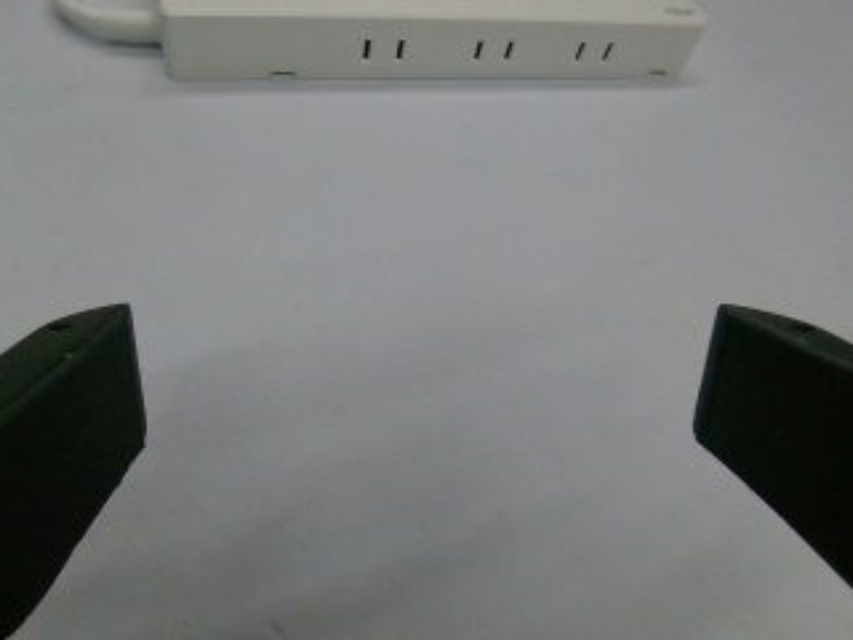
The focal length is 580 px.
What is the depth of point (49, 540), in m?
0.07
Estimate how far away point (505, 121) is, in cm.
21.7
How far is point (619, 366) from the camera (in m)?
0.16
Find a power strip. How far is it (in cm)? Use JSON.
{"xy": [422, 38], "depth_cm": 21.3}
